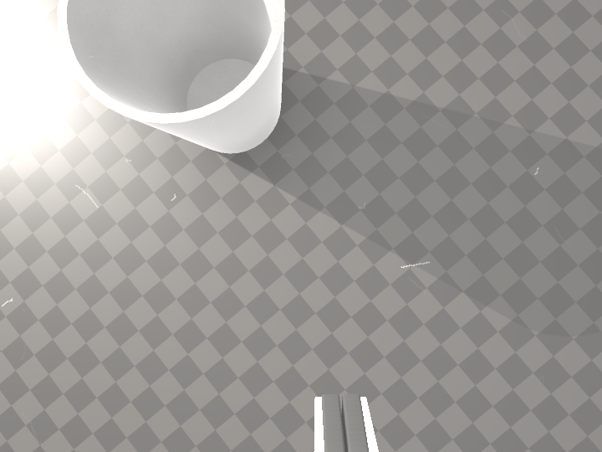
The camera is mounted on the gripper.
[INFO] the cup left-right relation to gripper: Left
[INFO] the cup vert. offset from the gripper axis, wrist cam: 8.3 centimeters up
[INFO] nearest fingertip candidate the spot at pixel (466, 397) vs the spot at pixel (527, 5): The spot at pixel (466, 397)
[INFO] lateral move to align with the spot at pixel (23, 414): 14.6 centimeters to the left
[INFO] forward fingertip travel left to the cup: 12.4 centimeters
